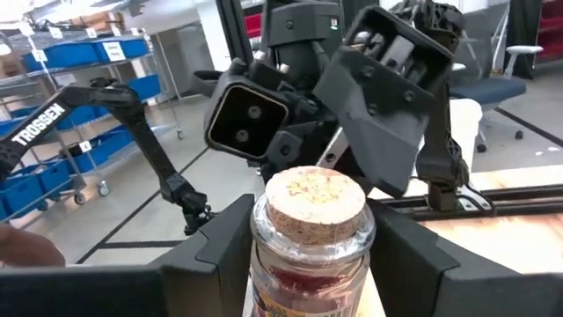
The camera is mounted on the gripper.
Say the depth of point <138, 231>. Answer: 2.35 m.
Point <517, 103> is how far from the camera? Answer: 3.09 m.
Say which is more distant from the camera: point <32, 24> or the cork stopper seen at <315, 201>. Answer: Point <32, 24>.
Can you tell how far point <28, 25> is from the camera? Answer: 2.83 m.
Quick one: depth of point <86, 165>? Answer: 3.14 m.
What depth would a depth sensor at the camera report for point <418, 110>? Answer: 0.15 m.
